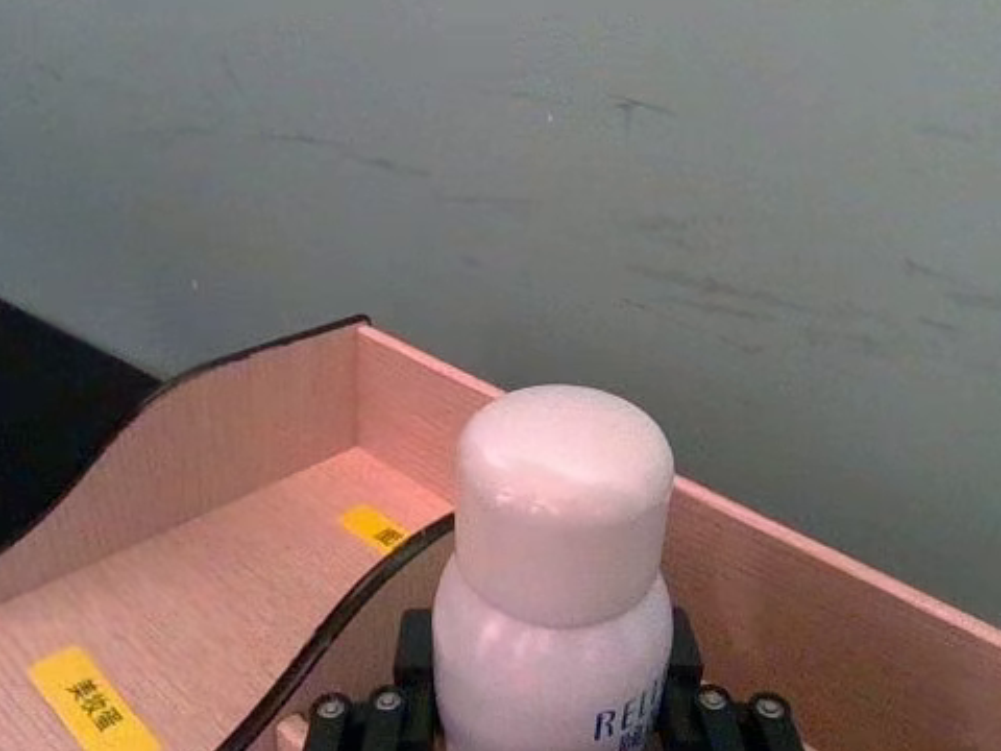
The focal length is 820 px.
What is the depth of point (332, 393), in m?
0.318
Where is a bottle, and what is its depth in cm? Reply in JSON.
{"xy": [549, 610], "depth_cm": 12.6}
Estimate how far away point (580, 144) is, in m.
0.316
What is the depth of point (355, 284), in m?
0.416
